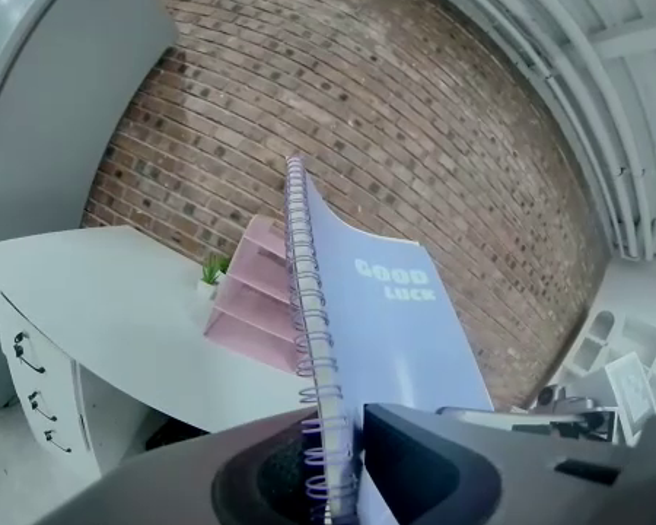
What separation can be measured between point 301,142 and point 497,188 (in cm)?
93.1

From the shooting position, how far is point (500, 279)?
3.254 ft

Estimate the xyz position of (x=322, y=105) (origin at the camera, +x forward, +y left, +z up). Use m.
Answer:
(0.752, 0.026, 0.585)

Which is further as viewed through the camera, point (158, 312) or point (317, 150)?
point (317, 150)

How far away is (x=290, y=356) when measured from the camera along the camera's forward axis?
1.701 ft

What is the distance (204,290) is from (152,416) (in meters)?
0.38

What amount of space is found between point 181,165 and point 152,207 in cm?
19.1

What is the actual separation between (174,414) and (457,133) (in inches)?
49.94

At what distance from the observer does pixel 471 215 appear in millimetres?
905

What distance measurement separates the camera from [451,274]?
94.0 cm

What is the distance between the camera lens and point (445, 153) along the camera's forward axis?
2.757 ft

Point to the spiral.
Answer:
[314,366]

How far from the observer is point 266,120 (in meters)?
0.74

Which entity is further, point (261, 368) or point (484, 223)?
point (484, 223)

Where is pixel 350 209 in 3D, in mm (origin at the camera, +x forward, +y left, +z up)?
(833, -84, 203)

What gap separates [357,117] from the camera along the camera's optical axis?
775 millimetres

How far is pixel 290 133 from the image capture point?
75.7cm

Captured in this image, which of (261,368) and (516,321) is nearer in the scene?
(261,368)
